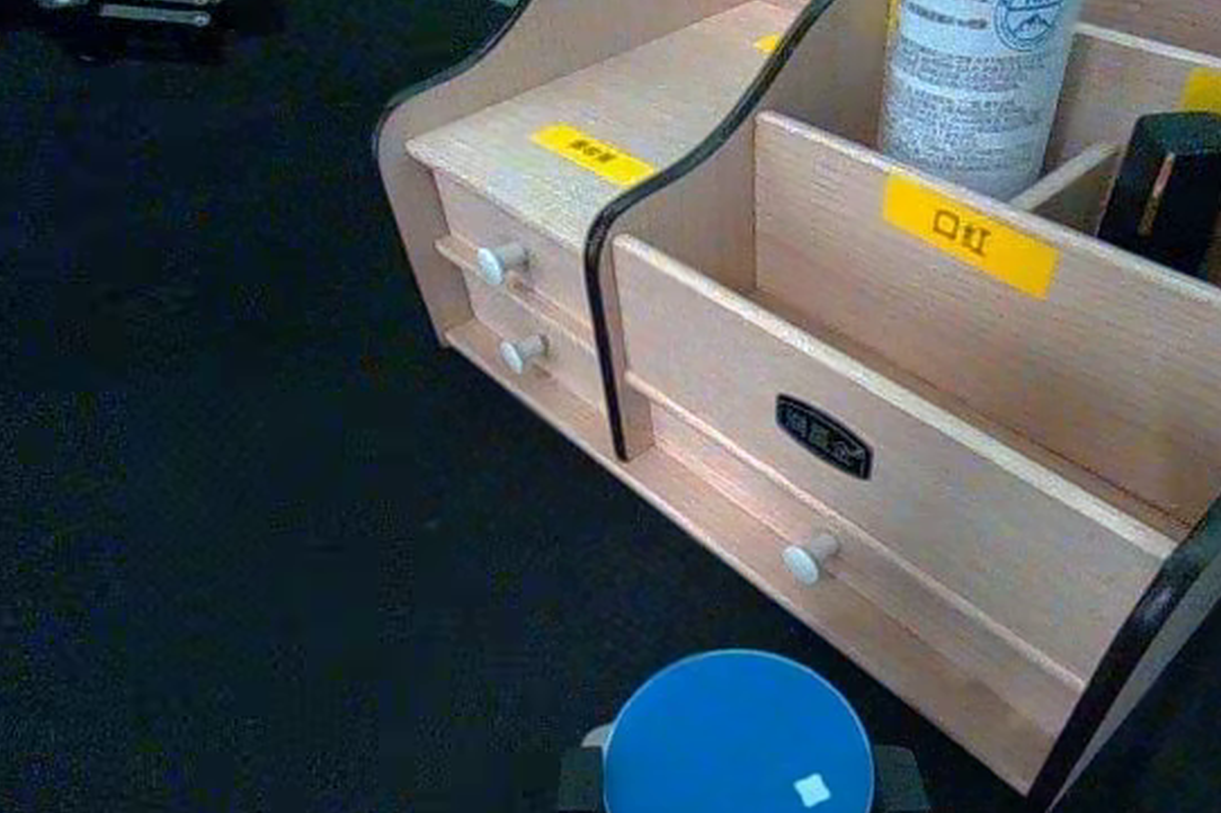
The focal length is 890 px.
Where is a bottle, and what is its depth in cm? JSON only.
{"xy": [985, 25], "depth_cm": 20.6}
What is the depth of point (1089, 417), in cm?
22.5
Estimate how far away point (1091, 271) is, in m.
0.20
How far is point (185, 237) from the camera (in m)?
0.43
